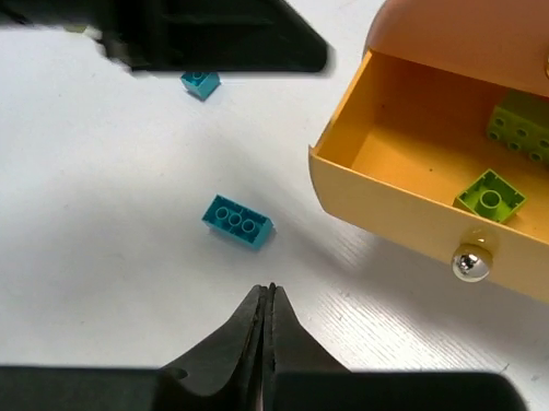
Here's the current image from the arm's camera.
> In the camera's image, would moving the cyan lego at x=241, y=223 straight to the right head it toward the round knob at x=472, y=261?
Yes
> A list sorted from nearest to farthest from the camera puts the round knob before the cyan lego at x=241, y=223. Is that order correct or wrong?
Correct
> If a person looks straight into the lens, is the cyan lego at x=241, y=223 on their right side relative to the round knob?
Yes
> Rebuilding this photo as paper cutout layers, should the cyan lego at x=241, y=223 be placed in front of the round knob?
No
